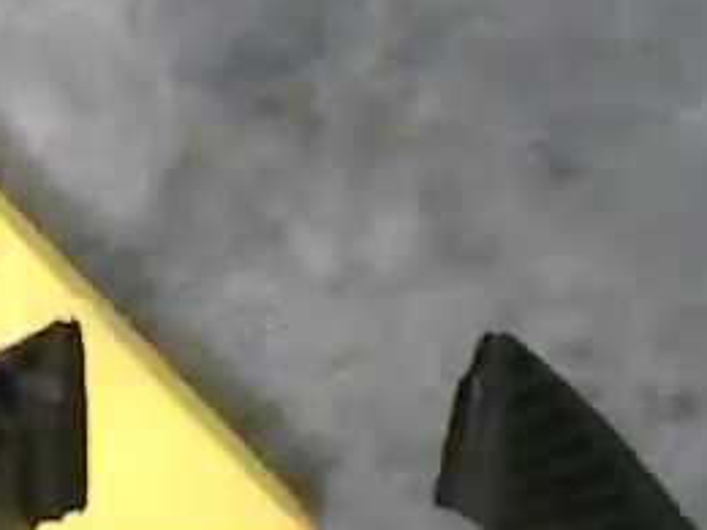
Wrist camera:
(1) Does point <180, 101> lie farther from the camera than point <700, 517>?
Solution: No.
(2) camera to point <172, 175> distance pls
In centimeters, please.
Solution: 14.6
(3) the camera and point <267, 112> more than 30 centimeters apart?
Solution: No.
(4) distance from camera to point <183, 164>? In centimeters, please.
Solution: 14.6
(5) Depth to point <343, 452>, please. In centimeters, please.
Solution: 16.0
(6) How far does point <267, 112> sit from point <346, 324>? In centimeters, please.
Solution: 2.8
(7) More than 10 centimeters between the camera and point <346, 324>?
Solution: Yes.
